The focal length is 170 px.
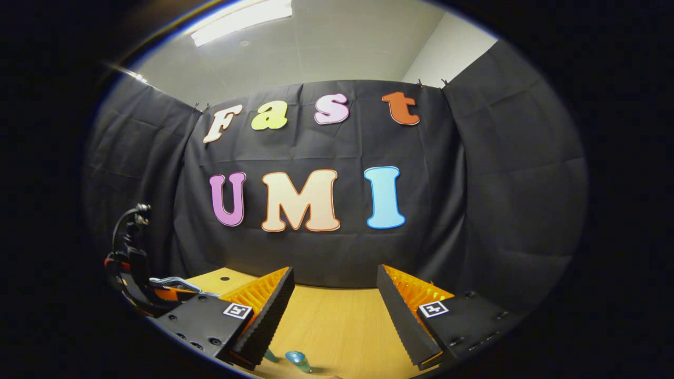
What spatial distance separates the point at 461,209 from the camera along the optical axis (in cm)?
71.6

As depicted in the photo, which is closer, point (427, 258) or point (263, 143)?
point (427, 258)

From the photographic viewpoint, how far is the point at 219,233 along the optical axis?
76.1 centimetres

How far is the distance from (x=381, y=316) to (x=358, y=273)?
267 mm

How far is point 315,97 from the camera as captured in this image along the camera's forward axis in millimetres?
861

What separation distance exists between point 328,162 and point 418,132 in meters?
0.522

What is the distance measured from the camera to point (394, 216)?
2.397 ft

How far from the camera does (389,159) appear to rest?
77.5cm

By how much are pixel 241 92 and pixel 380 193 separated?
9.213 ft

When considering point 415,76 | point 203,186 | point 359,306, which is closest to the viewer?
point 359,306

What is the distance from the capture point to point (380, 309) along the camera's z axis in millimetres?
504

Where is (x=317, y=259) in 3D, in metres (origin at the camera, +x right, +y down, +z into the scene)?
(-0.088, 0.342, 0.717)

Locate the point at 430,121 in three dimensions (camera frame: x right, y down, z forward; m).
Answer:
(0.537, -0.467, 0.779)

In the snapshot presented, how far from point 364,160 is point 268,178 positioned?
18.52 inches

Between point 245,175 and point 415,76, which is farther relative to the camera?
point 415,76

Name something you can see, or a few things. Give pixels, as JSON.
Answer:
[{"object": "strip light", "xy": [241, 18]}]

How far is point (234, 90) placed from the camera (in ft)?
6.020

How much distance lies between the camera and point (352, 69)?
1.711 m
